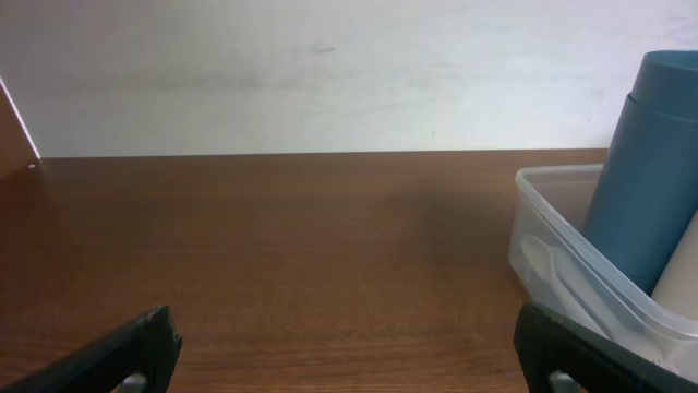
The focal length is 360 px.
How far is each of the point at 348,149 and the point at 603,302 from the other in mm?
458

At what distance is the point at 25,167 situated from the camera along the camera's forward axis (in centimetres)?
59.8

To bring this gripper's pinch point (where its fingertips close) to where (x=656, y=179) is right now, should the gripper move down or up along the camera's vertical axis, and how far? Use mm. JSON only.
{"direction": "up", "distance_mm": 47}

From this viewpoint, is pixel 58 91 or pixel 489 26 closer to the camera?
pixel 489 26

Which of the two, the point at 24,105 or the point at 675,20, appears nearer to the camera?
the point at 675,20

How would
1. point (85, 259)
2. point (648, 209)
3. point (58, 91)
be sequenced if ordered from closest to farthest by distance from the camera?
point (648, 209), point (85, 259), point (58, 91)

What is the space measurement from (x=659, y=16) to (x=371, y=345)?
2.092 ft

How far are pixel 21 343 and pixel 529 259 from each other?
444mm

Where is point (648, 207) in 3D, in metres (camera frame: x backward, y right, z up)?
(-0.269, 0.229, -0.008)

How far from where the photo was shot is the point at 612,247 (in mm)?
304

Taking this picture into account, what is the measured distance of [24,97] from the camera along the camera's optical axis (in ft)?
1.92

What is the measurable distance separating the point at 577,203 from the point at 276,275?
12.18 inches

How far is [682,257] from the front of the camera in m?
0.24

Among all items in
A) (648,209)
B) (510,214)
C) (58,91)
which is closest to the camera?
(648,209)

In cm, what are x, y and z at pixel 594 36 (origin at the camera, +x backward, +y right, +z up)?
(-53.8, 37.6, 24.7)

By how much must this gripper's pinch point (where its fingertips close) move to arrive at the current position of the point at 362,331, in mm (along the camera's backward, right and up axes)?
(-203, 12, -79)

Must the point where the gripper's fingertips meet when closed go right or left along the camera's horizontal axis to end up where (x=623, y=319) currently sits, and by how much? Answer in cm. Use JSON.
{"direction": "right", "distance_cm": 17.0}

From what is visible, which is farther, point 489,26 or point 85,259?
point 489,26

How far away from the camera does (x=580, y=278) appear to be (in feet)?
0.83

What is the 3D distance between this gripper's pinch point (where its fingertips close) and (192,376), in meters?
0.23

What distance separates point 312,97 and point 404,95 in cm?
15.1

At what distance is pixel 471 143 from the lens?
62.4cm

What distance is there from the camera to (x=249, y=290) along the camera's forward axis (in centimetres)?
34.0

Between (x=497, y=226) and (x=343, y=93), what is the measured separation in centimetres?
32.0

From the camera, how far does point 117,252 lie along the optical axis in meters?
0.39

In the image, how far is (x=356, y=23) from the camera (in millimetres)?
531

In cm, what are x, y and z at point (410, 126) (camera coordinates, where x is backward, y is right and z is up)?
(-60.8, 10.4, 12.2)
